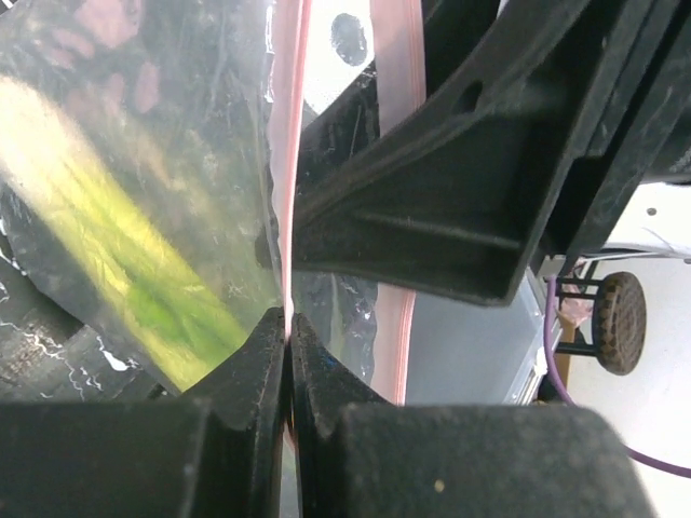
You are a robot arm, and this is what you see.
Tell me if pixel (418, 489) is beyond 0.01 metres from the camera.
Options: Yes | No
Yes
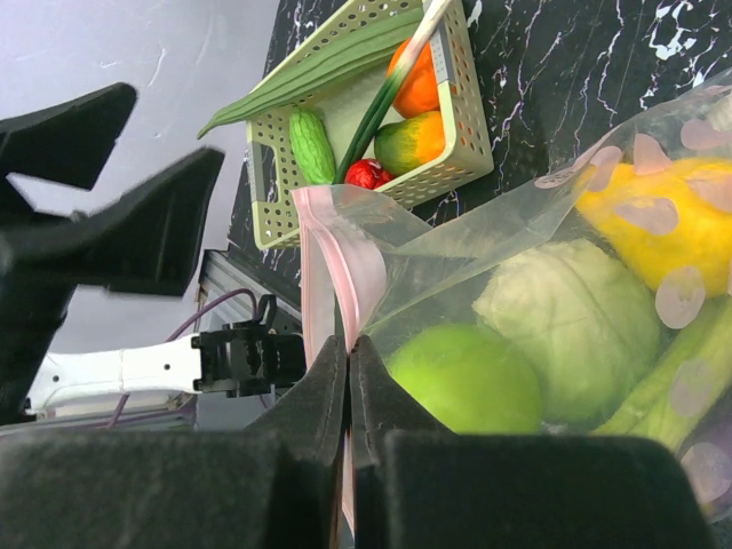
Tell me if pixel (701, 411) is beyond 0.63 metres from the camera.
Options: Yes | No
No
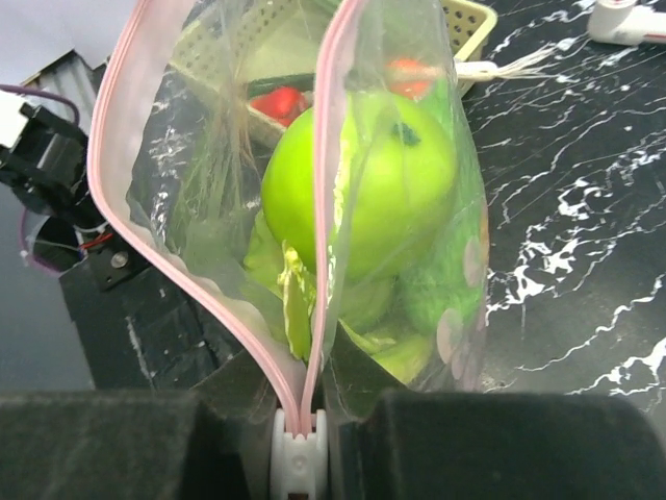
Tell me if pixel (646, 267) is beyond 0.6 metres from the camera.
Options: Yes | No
No
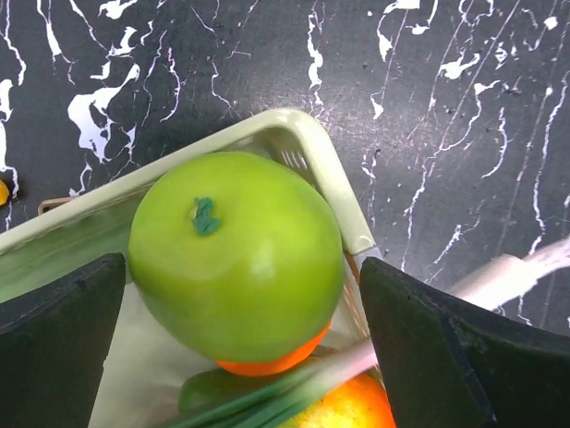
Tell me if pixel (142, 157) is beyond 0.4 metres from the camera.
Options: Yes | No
No
